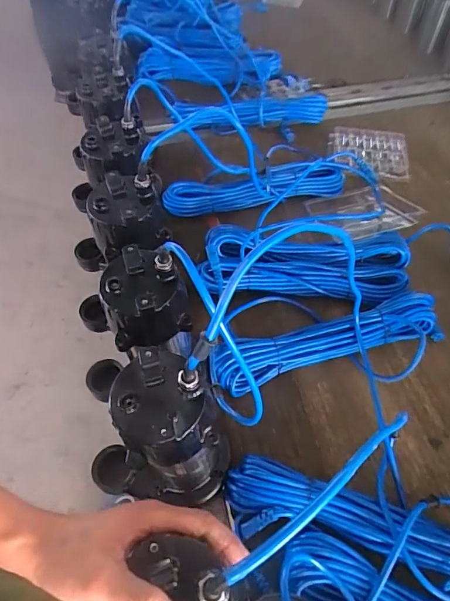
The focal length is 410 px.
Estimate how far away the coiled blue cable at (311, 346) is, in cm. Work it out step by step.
Endpoints: (211, 375), (434, 310)
Actual size ≈ 34.5 cm
Size in pixels = √((434 − 211)² + (375 − 310)²) = 232 px
Distance = focal length × actual size / size in pixels = 410 × 34.5 / 232 = 61.0 cm
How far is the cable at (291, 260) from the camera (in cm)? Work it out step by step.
Endpoints: (199, 266), (407, 275)
Actual size ≈ 35.3 cm
Size in pixels = √((407 − 199)² + (275 − 266)²) = 208 px
Distance = focal length × actual size / size in pixels = 410 × 35.3 / 208 = 69.6 cm
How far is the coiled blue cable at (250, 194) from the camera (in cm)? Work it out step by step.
Endpoints: (163, 204), (344, 174)
Actual size ≈ 35.5 cm
Size in pixels = √((344 − 163)² + (204 − 174)²) = 183 px
Distance = focal length × actual size / size in pixels = 410 × 35.5 / 183 = 79.5 cm
